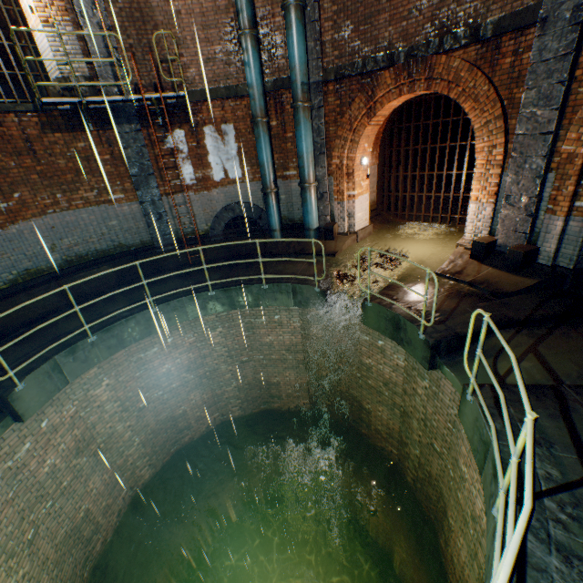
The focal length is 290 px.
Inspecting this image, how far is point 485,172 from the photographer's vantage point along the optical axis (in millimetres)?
6645

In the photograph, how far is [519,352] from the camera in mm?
4773

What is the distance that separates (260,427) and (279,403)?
1.42m

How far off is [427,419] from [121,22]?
1231 cm

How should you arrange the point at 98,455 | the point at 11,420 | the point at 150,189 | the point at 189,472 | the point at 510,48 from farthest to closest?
the point at 189,472 → the point at 150,189 → the point at 98,455 → the point at 510,48 → the point at 11,420

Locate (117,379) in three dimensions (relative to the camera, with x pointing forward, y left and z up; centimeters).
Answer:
(726, 435, -219)

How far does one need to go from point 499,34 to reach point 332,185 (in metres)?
4.88

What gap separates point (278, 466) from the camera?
11.8m

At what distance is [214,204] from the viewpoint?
33.2 feet

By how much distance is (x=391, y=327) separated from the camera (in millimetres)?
6055

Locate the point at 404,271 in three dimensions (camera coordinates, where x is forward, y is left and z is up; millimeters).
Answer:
(7977, -3078, 561)

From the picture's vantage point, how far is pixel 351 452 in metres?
9.97

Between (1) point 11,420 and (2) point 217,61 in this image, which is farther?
(2) point 217,61

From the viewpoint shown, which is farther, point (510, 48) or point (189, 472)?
point (189, 472)

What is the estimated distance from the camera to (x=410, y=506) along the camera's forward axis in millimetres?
7859

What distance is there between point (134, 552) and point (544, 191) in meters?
13.5

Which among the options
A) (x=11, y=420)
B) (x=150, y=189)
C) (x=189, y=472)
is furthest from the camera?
(x=189, y=472)

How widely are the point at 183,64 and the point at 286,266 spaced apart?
6482 mm

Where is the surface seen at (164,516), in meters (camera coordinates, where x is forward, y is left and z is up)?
(9.23, 4.02, -7.11)

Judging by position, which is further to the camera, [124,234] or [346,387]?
[124,234]

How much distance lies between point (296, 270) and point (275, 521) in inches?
433

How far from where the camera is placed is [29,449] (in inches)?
218

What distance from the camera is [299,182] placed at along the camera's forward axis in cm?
971
